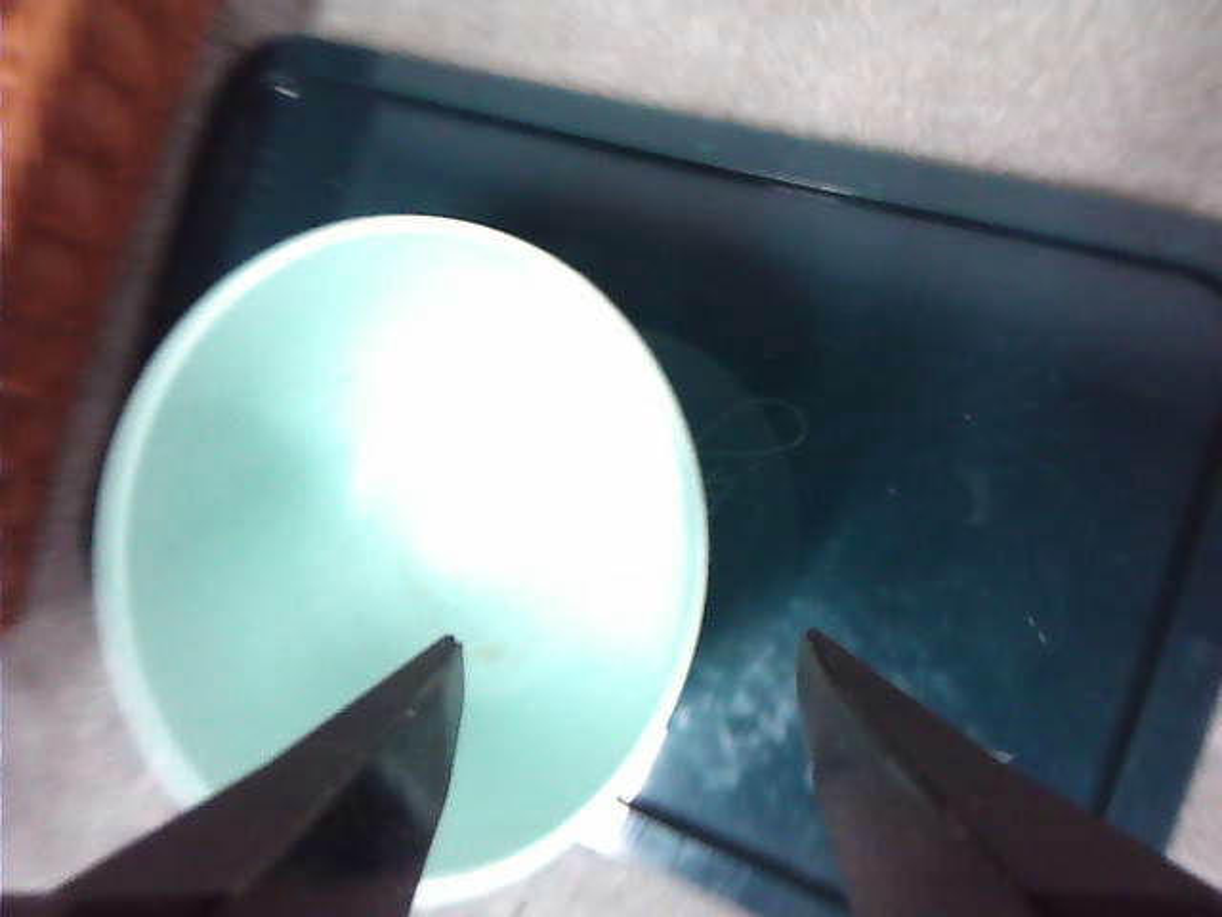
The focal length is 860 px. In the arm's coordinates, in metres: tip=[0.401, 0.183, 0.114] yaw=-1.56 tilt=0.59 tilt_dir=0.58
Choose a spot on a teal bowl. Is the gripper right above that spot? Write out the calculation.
Teal bowl: pixel (405, 438)
Where the gripper would land: (673, 649)
Offset right in the picture ≈ -0.080 m
Offset up in the picture ≈ 0.043 m
Picture right, in the arm's axes = (cos(yaw), sin(yaw)) = (cos(-1.56), sin(-1.56)) = (0.011, -1.000)
Picture up, in the arm's axes = (-sin(yaw), cos(yaw)) = (1.000, 0.011)
Move = offset right × picture right + offset up × picture up = -0.080 × (0.011, -1.000) + 0.043 × (1.000, 0.011) = (0.042, 0.080) m
New position = tip + move = (0.401, 0.183) + (0.042, 0.080) = (0.443, 0.263) m
Distance to move = √(0.042² + 0.080²) = 0.090 m
Lined up (within 0.02 m)? 0.090 ≥ 0.02, so no
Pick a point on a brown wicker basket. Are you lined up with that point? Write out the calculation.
Brown wicker basket: pixel (96, 71)
Where the gripper would land: (673, 649)
Offset right in the picture ≈ -0.142 m
Offset up in the picture ≈ 0.128 m
Picture right, in the arm's axes = (cos(yaw), sin(yaw)) = (cos(-1.56), sin(-1.56)) = (0.011, -1.000)
Picture up, in the arm's axes = (-sin(yaw), cos(yaw)) = (1.000, 0.011)
Move = offset right × picture right + offset up × picture up = -0.142 × (0.011, -1.000) + 0.128 × (1.000, 0.011) = (0.126, 0.143) m
New position = tip + move = (0.401, 0.183) + (0.126, 0.143) = (0.527, 0.326) m
Distance to move = √(0.126² + 0.143²) = 0.191 m
Lined up (within 0.02 m)? 0.191 ≥ 0.02, so no
